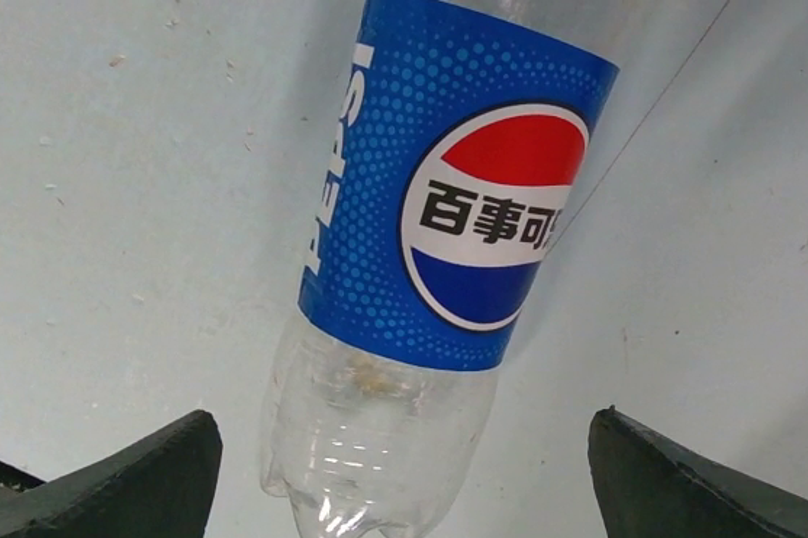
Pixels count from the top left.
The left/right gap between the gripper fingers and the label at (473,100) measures 15 mm right.
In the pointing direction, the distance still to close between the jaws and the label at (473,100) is 38 mm.
